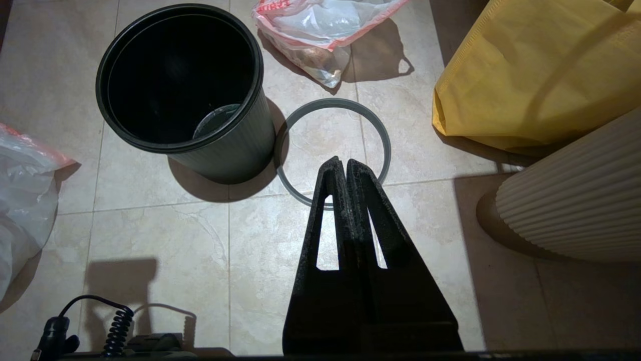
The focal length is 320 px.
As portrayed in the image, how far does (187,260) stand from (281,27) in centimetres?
53.2

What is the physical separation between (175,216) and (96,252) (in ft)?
0.594

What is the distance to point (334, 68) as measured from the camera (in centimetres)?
72.2

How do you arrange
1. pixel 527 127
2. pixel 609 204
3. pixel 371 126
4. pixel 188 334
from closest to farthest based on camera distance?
pixel 609 204, pixel 527 127, pixel 188 334, pixel 371 126

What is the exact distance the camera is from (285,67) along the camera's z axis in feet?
2.560

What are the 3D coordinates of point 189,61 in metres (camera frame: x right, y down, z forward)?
(-0.250, -0.231, 0.613)

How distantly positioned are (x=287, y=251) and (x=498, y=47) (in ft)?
1.714

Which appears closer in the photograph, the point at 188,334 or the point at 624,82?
the point at 624,82

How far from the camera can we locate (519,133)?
0.567m

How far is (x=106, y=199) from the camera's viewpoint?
28.12 inches

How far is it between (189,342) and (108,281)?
21.8 cm

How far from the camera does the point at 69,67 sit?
2.639 feet

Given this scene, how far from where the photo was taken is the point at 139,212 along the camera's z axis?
70.3cm

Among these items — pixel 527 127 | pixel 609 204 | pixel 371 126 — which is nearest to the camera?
pixel 609 204

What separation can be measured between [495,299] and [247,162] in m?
0.549

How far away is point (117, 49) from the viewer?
51.0cm

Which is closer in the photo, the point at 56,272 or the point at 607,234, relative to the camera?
the point at 607,234

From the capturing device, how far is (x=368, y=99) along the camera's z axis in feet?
2.448

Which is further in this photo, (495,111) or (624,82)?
(495,111)

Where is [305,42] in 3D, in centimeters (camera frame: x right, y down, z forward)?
(-3.1, -29.1, 66.7)

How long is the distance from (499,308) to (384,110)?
47.0 cm

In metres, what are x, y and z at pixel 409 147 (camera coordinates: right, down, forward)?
(0.197, -0.078, 0.711)

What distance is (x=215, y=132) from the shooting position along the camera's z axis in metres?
0.460
